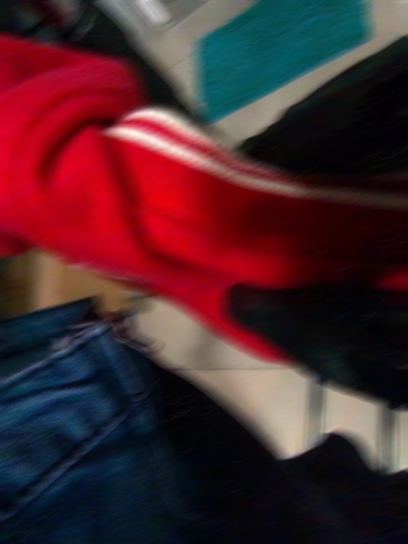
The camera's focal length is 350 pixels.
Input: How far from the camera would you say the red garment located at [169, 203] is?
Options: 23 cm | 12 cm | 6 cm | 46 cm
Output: 6 cm
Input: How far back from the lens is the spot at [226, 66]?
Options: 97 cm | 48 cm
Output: 97 cm
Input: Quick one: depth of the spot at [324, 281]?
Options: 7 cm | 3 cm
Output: 7 cm
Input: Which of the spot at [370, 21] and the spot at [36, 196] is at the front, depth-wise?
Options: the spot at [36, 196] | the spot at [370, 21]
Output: the spot at [36, 196]
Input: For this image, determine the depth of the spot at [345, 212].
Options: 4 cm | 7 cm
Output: 7 cm
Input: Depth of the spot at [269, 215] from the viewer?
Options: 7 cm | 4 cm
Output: 7 cm
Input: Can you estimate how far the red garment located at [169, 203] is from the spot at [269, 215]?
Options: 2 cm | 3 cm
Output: 2 cm
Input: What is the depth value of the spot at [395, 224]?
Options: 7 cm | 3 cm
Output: 7 cm
